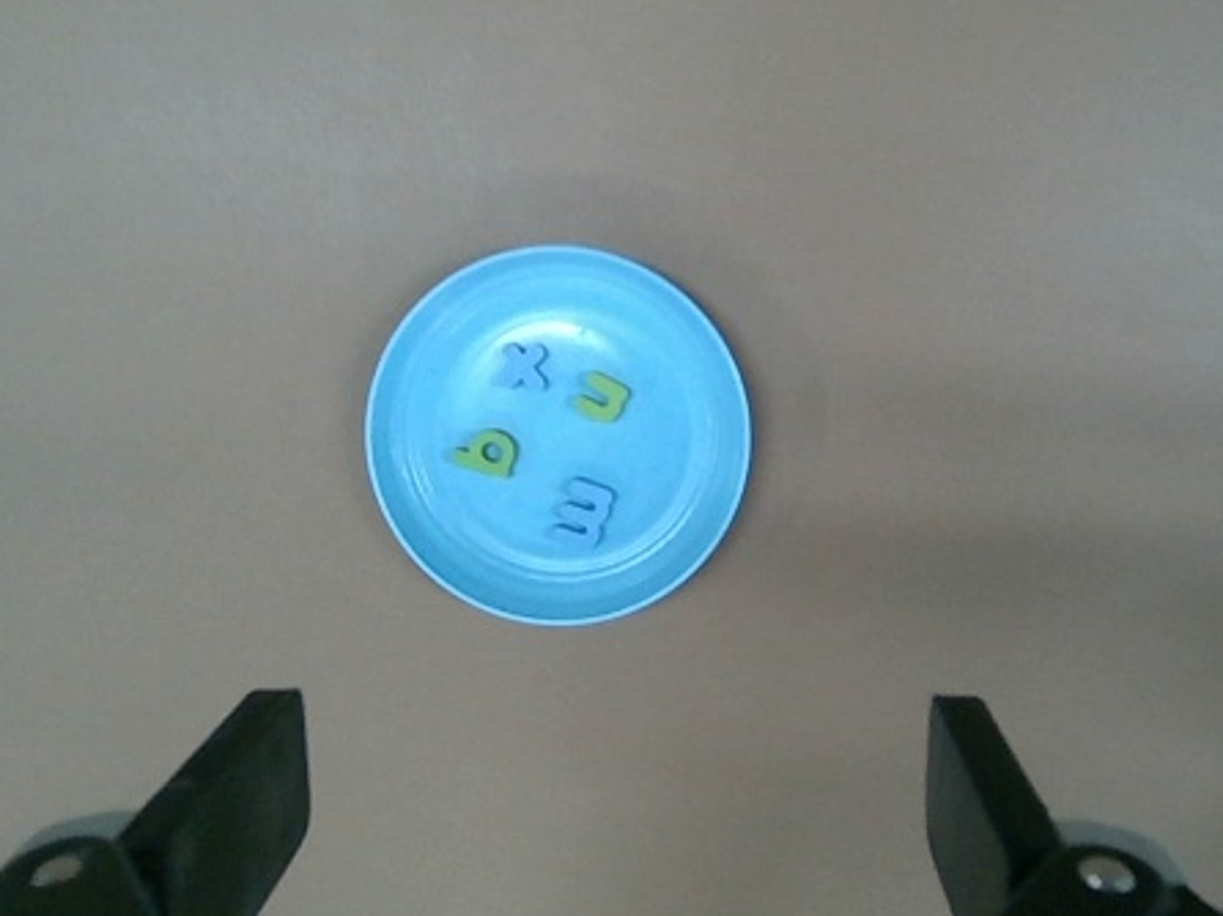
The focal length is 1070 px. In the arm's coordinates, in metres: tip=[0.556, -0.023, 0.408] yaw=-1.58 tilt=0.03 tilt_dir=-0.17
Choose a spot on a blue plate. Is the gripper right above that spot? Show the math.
Blue plate: pixel (555, 423)
Where the gripper would land: (662, 428)
Gap right in the image ≈ -0.057 m
Gap up in the image ≈ 0.003 m
Image right, in the arm's axes = (cos(yaw), sin(yaw)) = (cos(-1.58), sin(-1.58)) = (-0.009, -1.000)
Image up, in the arm's axes = (-sin(yaw), cos(yaw)) = (1.000, -0.009)
Move = gap right * image right + gap up * image up = -0.057 * (-0.009, -1.000) + 0.003 * (1.000, -0.009) = (0.004, 0.057) m
Target = tip + move = (0.556, -0.023) + (0.004, 0.057) = (0.560, 0.034) m
Distance to move = sqrt(0.004^2 + 0.057^2) = 0.057 m
Lined up (within 0.02 m)? 0.057 >= 0.02, so no
